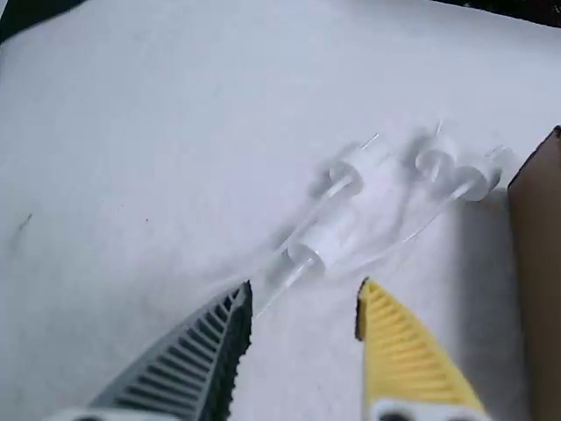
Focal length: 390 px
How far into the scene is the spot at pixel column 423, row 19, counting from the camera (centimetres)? Roughly 37.3 centimetres.
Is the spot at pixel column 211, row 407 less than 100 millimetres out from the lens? Yes.
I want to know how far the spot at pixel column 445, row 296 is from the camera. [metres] Roughly 0.207 metres.
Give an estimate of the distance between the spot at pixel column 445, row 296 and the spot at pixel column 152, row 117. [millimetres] Roughly 208 millimetres.
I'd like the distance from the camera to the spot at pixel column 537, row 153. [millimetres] Roughly 227 millimetres.
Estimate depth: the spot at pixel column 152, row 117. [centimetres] Roughly 26.0 centimetres.
